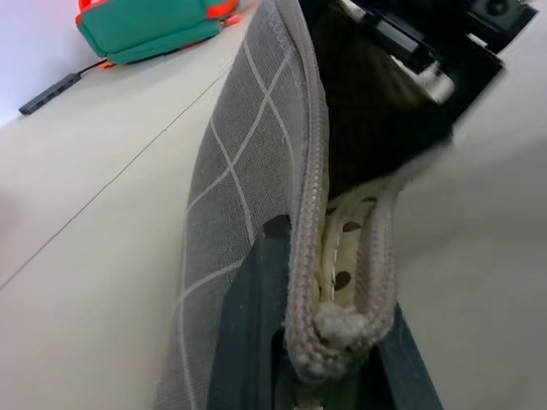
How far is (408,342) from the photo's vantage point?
0.060 meters

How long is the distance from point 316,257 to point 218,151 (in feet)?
0.259

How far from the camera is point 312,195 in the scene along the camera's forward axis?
7.0 cm

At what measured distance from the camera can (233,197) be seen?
0.118 m

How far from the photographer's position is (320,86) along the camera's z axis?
0.093m

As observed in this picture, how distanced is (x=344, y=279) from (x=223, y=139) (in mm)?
83

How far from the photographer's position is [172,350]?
0.364ft

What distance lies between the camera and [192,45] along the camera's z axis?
0.528m

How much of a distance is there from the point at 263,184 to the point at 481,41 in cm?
8.9

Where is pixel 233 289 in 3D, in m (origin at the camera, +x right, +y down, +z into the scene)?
(-0.007, 0.016, 0.067)

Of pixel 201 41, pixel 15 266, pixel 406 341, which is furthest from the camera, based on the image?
pixel 201 41

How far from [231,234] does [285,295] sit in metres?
0.055

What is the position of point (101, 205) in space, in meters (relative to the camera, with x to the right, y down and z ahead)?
(-0.127, -0.001, 0.251)

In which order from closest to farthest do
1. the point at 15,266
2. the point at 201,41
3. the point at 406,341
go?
the point at 406,341 → the point at 15,266 → the point at 201,41

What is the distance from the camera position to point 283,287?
0.205 ft

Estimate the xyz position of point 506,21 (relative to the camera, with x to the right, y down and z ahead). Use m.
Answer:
(0.076, -0.060, 0.107)

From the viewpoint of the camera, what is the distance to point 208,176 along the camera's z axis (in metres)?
0.133

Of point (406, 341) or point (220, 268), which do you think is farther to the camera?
point (220, 268)

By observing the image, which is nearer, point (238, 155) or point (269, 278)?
point (269, 278)

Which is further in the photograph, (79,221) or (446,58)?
(79,221)

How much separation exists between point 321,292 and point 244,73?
0.093 meters

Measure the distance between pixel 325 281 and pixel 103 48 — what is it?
63.2 cm

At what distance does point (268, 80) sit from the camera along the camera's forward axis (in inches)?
4.39
